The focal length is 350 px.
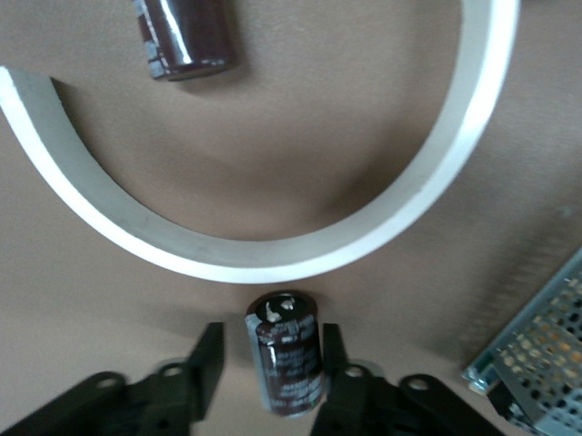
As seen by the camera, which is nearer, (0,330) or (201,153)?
(201,153)

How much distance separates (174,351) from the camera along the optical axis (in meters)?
0.173

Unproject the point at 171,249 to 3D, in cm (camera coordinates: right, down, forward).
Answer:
(-4.6, 1.0, 13.3)

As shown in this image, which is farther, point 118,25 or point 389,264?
point 389,264

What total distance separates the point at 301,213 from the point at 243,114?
4.6 cm

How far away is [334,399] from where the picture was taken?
9.7 centimetres

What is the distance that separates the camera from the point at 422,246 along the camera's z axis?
15.1 centimetres

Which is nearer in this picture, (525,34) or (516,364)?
(525,34)

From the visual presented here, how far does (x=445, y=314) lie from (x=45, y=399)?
0.687 ft

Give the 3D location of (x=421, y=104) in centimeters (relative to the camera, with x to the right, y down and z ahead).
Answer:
(4.8, -4.4, 13.1)

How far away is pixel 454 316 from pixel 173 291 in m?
0.130

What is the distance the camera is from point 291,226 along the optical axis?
150 millimetres

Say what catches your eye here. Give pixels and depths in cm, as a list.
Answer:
- white curved strip (272, 260): 13.6 cm
- electrolytic capacitor (285, 363): 14.0 cm

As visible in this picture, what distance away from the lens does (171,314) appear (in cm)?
16.6

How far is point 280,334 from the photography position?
0.138 m

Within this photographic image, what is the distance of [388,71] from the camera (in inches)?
5.03

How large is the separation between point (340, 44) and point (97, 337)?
17.1cm

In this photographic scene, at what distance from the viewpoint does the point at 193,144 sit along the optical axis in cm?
13.9
